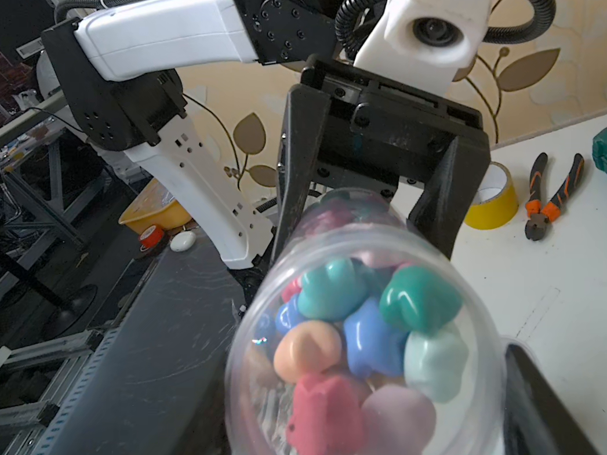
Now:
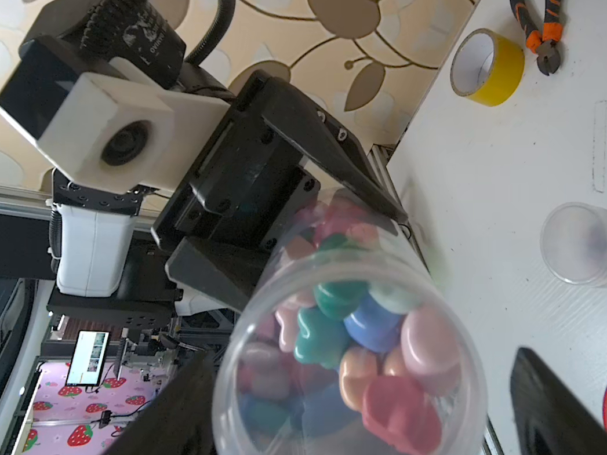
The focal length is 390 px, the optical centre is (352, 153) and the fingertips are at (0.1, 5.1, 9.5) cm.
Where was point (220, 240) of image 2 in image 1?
[325, 129]
